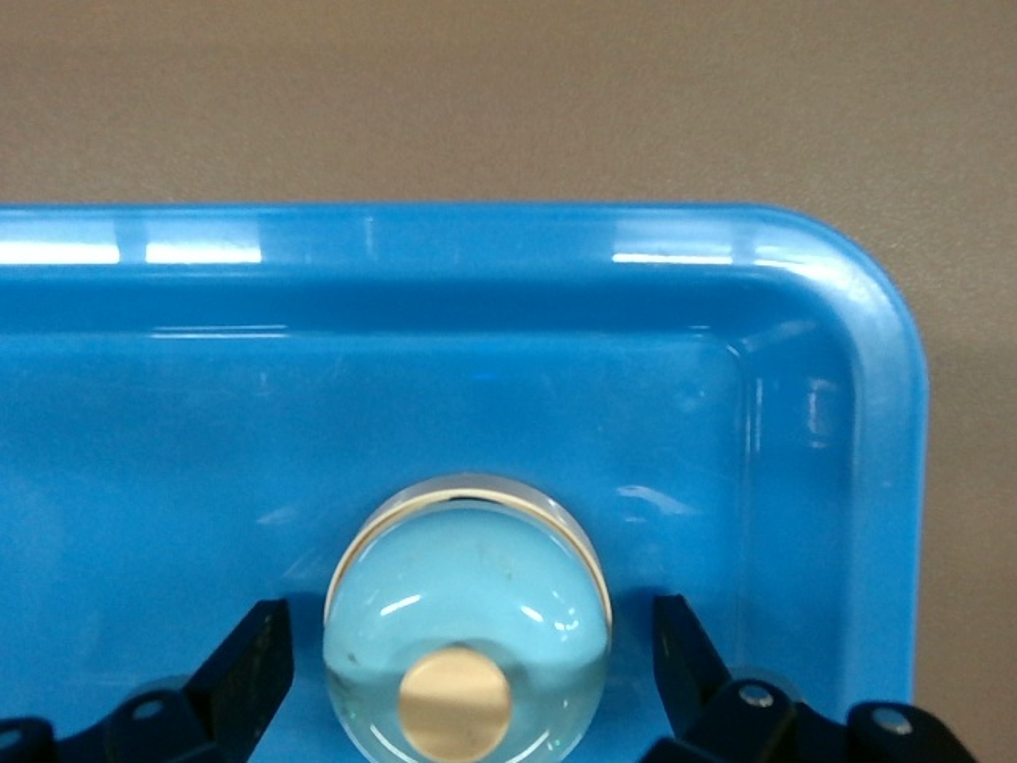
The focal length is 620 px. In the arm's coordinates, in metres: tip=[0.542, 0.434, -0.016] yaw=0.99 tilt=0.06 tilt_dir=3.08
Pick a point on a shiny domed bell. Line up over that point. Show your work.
Shiny domed bell: at (469, 588)
Where the gripper would land: (471, 607)
Gap right in the image ≈ 0.005 m
Gap up in the image ≈ 0.026 m
Image right, in the arm's axes = (cos(yaw), sin(yaw)) = (cos(0.99), sin(0.99)) = (0.549, 0.836)
Image up, in the arm's axes = (-sin(yaw), cos(yaw)) = (-0.836, 0.549)
Move = gap right × image right + gap up × image up = 0.005 × (0.549, 0.836) + 0.026 × (-0.836, 0.549) = (-0.019, 0.018) m
Goal = tip + move = (0.542, 0.434) + (-0.019, 0.018) = (0.523, 0.452) m
Distance to move = √((-0.019)² + 0.018²) = 0.026 m
Lined up already (within 0.02 m)? 0.026 ≥ 0.02, so no
